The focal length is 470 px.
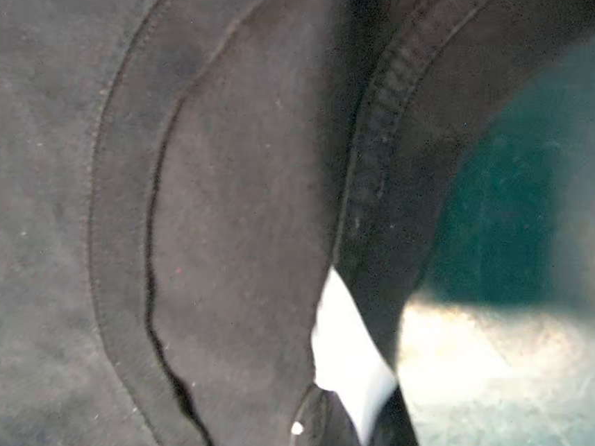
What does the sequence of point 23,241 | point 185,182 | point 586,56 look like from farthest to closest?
point 23,241, point 185,182, point 586,56

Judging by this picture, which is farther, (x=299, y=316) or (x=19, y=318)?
(x=19, y=318)

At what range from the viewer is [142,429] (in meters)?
0.146

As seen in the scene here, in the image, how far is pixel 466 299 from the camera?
11.2cm

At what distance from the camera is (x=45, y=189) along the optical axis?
0.127m

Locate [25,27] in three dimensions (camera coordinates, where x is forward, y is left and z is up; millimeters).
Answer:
(111, 63, 43)

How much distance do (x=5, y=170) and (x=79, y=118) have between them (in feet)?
0.105

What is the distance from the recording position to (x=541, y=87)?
0.288ft

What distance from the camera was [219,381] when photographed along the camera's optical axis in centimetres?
13.2

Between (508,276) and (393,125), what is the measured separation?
45 millimetres

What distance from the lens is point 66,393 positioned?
15.3 cm

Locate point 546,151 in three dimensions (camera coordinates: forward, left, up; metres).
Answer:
(0.094, -0.054, 0.014)

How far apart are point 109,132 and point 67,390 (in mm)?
81

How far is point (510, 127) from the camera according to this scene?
3.69 inches

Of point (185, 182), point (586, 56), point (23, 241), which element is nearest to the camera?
point (586, 56)

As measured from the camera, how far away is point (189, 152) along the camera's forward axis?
0.348 feet

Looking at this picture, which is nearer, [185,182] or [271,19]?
[271,19]

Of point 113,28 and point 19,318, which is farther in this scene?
point 19,318

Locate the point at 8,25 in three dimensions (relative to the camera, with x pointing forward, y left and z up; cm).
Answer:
(11.3, 6.8, 4.5)

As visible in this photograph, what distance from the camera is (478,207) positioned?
0.103 m

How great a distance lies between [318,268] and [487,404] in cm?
5.6

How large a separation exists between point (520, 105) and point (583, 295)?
0.043 metres

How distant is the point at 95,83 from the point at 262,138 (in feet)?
0.134
